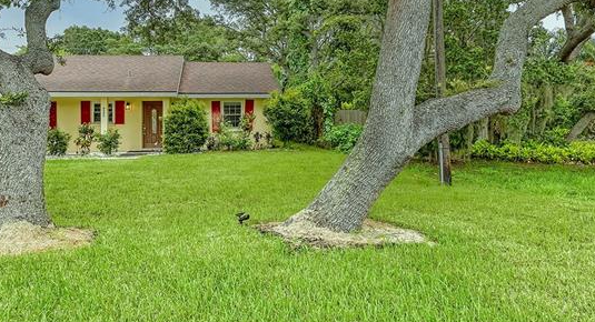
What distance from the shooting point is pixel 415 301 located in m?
3.05

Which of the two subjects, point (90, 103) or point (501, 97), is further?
point (90, 103)

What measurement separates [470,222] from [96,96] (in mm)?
12726

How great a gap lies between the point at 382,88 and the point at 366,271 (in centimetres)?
197

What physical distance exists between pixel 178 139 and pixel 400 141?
10.6m

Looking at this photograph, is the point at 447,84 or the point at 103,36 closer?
the point at 447,84

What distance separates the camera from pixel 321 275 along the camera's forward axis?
3434 millimetres

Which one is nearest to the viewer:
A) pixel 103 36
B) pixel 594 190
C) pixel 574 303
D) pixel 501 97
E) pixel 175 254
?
pixel 574 303

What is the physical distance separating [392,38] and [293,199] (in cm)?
301

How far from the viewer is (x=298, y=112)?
15276 millimetres

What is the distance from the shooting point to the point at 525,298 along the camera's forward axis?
126 inches

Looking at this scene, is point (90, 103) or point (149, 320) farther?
point (90, 103)

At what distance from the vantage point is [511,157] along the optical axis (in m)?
11.5

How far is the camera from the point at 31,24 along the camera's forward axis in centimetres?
480

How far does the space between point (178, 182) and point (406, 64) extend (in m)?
5.28

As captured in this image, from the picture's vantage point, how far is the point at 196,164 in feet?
35.7

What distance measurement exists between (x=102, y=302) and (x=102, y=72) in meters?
14.4

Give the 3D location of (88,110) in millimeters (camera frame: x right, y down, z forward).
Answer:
(-7656, -1871, 14672)

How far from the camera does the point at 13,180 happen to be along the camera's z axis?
415 centimetres

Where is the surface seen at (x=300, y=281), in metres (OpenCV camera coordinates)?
(0.00, 0.87, 3.32)

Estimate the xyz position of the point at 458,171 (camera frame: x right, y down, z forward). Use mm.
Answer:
(3622, 159, 10233)

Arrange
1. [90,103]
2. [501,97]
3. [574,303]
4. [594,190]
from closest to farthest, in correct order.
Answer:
[574,303] < [501,97] < [594,190] < [90,103]

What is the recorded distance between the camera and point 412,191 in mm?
7533
